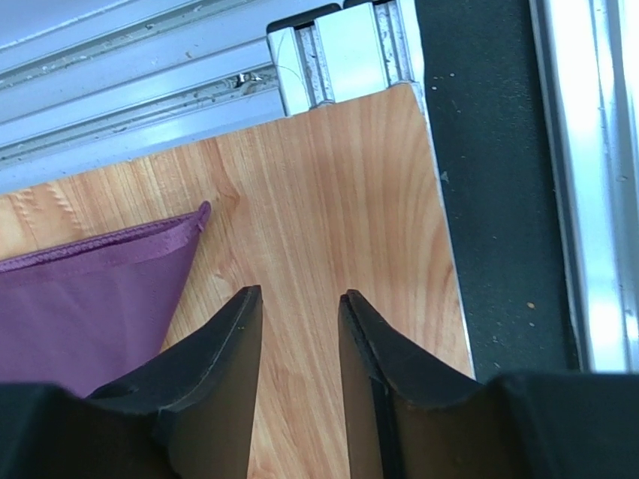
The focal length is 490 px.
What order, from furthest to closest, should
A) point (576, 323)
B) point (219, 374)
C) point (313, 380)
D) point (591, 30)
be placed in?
point (313, 380) → point (576, 323) → point (591, 30) → point (219, 374)

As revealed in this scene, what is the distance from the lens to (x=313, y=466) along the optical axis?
207 mm

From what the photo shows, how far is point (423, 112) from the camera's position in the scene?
162 mm

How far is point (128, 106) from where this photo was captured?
0.201m

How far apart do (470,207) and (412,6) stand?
0.241 feet

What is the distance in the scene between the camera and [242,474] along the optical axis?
0.101 metres

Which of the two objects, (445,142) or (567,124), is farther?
(445,142)

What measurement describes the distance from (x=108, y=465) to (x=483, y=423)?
0.032m

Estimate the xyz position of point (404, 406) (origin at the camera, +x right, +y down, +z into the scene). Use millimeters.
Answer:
(11, 21, 62)

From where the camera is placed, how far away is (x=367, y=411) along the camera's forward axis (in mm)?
77

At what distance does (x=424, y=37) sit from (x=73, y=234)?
16.0 centimetres

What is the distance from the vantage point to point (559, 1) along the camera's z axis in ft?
0.476

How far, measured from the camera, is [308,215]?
0.586 feet

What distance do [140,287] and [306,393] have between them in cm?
8.0

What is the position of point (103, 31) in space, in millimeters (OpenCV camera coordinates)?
(-96, -92, 210)

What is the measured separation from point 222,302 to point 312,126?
79 millimetres

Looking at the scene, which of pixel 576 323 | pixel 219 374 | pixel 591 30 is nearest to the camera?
pixel 219 374

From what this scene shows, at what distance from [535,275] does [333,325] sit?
7.6cm

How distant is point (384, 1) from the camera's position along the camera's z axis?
0.567ft

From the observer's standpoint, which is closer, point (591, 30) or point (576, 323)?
point (591, 30)

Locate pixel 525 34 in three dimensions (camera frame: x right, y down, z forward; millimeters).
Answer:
(69, -68, 164)

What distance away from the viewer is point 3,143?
21.8 centimetres

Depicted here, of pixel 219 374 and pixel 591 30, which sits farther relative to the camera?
pixel 591 30
